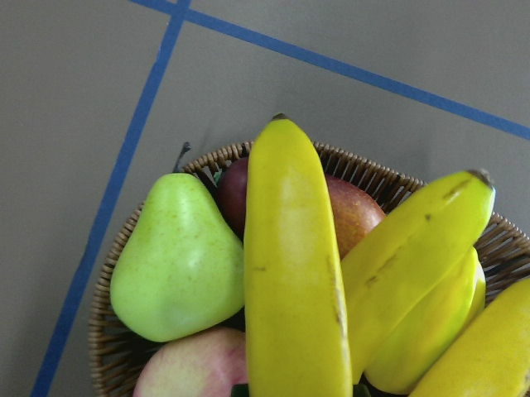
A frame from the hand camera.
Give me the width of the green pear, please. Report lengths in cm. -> 6.9
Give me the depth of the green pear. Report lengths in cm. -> 18.2
